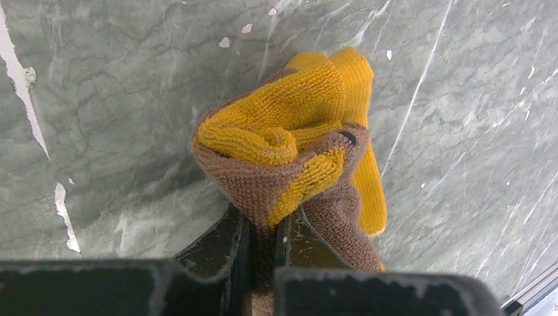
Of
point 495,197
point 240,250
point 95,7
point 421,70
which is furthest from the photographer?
point 495,197

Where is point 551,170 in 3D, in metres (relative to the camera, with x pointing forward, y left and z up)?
(0.375, -0.293, -0.013)

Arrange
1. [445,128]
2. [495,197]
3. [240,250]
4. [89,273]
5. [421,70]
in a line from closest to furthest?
[89,273] → [240,250] → [421,70] → [445,128] → [495,197]

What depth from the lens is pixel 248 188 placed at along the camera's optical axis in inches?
4.27

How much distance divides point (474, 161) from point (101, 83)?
268 mm

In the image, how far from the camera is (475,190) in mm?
300

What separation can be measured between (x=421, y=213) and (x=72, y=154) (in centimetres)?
23.2

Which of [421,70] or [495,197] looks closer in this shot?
[421,70]

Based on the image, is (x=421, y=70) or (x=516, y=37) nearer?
(x=421, y=70)

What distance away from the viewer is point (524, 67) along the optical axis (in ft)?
0.870

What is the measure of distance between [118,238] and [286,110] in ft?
0.289

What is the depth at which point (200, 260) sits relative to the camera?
7.8 centimetres

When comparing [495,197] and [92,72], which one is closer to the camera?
[92,72]

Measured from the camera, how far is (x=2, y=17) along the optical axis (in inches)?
4.13

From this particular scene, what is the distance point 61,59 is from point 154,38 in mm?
30

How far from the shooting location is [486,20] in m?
0.220

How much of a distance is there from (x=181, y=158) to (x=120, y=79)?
3.9cm

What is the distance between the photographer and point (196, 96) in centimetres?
14.4

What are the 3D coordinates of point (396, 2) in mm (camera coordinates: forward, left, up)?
(177, -59, 78)

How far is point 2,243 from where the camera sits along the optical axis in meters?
0.128

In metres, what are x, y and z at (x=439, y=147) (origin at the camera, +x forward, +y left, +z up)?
(0.247, -0.112, 0.007)

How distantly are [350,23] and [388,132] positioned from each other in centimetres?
7.3

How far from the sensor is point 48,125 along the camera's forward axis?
0.121 meters
